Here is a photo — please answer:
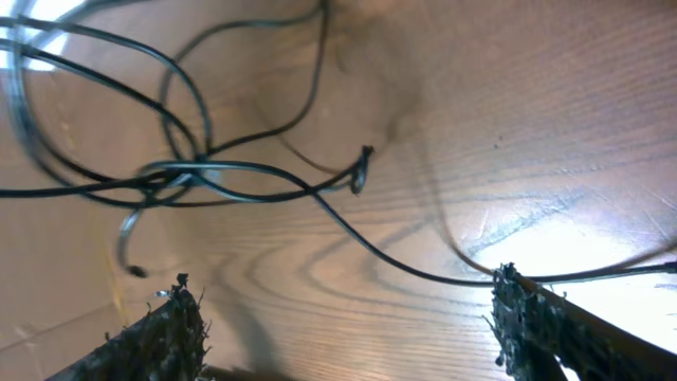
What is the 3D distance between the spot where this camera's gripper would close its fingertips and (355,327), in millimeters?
308

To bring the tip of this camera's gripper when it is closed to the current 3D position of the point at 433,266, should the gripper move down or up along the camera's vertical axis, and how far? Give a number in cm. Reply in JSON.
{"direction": "down", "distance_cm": 3.4}

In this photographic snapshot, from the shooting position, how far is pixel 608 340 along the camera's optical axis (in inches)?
2.28

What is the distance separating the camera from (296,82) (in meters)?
0.36

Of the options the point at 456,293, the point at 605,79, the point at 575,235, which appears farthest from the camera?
the point at 456,293

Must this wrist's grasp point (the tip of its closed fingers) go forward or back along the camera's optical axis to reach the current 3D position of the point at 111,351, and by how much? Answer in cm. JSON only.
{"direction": "back", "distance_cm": 3.1}

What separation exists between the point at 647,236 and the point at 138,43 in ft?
2.20

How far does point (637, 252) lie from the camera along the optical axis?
214mm

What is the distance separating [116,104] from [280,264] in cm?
47.7

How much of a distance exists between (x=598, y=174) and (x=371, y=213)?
179 mm

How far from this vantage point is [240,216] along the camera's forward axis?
0.47 m

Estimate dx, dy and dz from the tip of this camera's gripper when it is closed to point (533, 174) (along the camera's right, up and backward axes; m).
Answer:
(0.140, 0.045, -0.146)

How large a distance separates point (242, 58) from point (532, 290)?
0.40 meters

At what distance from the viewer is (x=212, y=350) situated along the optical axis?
606 mm

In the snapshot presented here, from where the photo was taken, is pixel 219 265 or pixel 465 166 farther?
pixel 219 265

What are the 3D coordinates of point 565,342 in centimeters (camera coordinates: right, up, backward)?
(4.5, -3.0, -6.6)

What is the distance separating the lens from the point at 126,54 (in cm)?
58.3

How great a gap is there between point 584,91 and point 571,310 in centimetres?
20.1

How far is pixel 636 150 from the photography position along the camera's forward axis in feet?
0.67

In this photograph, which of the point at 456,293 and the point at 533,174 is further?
the point at 456,293

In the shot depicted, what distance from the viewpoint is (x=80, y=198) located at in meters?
0.85

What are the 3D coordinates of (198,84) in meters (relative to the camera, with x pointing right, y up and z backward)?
(-0.189, 0.144, -0.471)

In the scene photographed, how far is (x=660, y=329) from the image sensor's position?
0.21 m

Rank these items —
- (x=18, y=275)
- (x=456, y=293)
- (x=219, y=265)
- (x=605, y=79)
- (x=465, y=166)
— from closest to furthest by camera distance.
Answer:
(x=605, y=79) < (x=465, y=166) < (x=456, y=293) < (x=219, y=265) < (x=18, y=275)

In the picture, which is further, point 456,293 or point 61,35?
point 61,35

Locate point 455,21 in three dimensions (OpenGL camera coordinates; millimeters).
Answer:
(89, 124, -253)

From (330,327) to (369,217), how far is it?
0.510 feet
